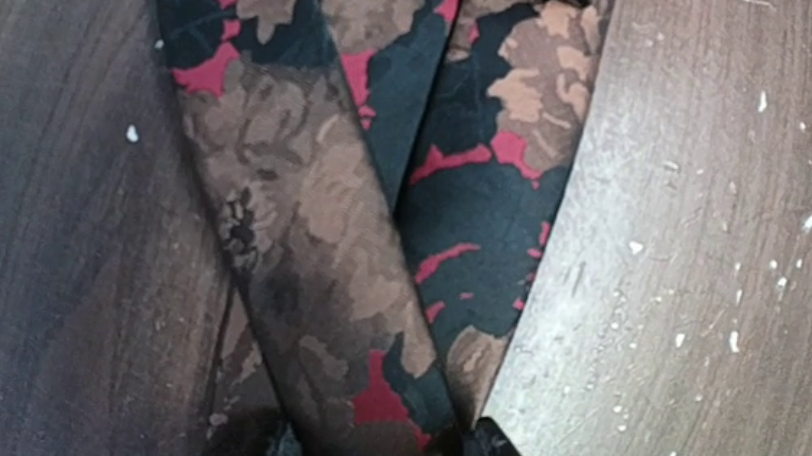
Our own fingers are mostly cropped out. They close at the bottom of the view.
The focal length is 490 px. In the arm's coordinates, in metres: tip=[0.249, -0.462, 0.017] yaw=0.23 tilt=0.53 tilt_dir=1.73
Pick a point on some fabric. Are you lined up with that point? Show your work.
Fabric: pixel (382, 132)
Where the gripper would land: (381, 440)
Offset right in the picture ≈ 0.000 m
Offset up in the picture ≈ 0.065 m
Picture right, in the arm's axes = (cos(yaw), sin(yaw)) = (cos(0.23), sin(0.23)) = (0.974, 0.228)
Picture up, in the arm's axes = (-sin(yaw), cos(yaw)) = (-0.228, 0.974)
Move = offset right · picture right + offset up · picture up = 0.000 · (0.974, 0.228) + 0.065 · (-0.228, 0.974) = (-0.015, 0.063) m
Goal = tip + move = (0.249, -0.462) + (-0.015, 0.063) = (0.234, -0.399) m
Length of the move = √((-0.015)² + 0.063²) = 0.065 m
Lined up (within 0.02 m)? 0.065 ≥ 0.02, so no
